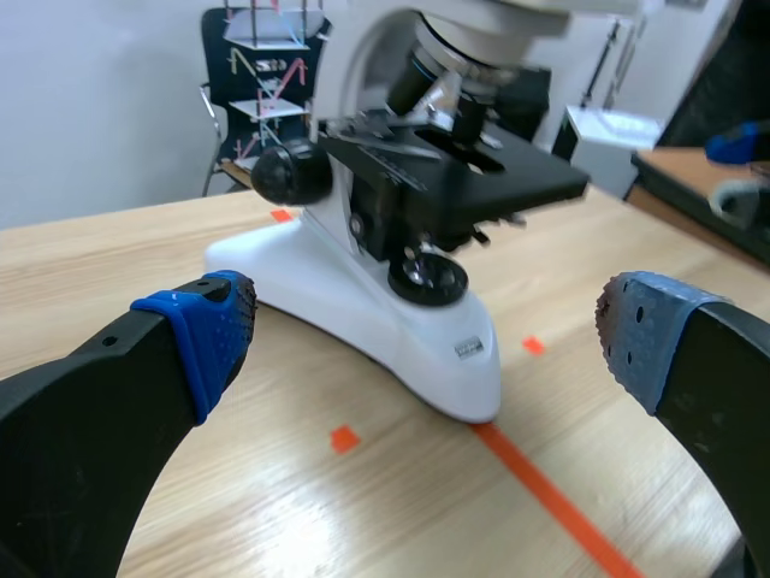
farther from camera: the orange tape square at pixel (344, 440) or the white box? white box
